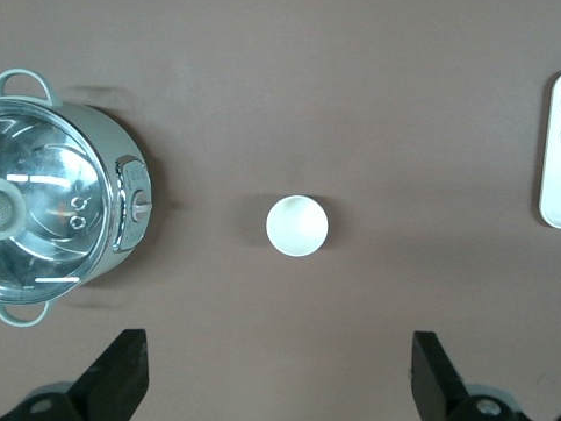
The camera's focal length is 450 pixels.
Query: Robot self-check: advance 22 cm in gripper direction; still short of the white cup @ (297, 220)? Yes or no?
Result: Yes
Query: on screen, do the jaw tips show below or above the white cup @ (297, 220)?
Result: Below
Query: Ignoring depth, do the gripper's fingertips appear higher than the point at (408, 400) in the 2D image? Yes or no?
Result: Yes
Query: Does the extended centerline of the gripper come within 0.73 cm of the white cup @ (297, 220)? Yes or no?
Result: No
